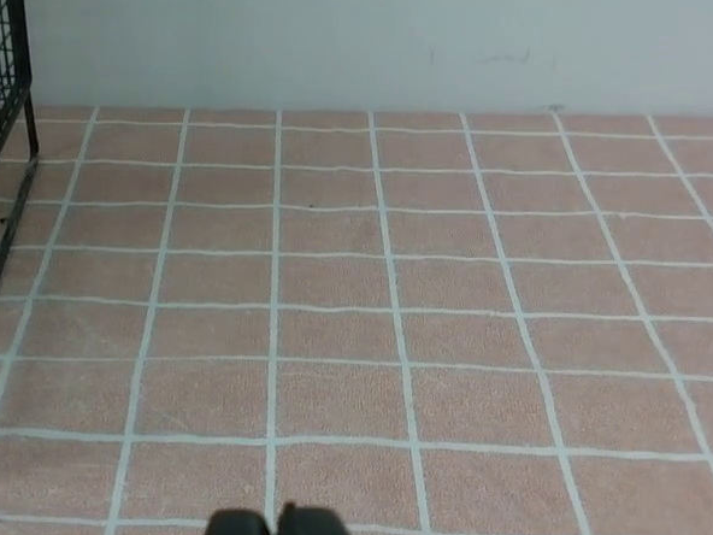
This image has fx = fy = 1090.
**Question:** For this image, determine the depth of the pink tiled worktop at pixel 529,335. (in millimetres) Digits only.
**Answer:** 460

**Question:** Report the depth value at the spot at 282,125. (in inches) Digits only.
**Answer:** 24.1

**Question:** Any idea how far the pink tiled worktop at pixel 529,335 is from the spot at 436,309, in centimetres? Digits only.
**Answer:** 4.0

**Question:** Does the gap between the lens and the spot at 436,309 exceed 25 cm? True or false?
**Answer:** true

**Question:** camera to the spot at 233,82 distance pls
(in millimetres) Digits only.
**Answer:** 632

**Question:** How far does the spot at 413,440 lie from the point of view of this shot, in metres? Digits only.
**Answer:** 0.398

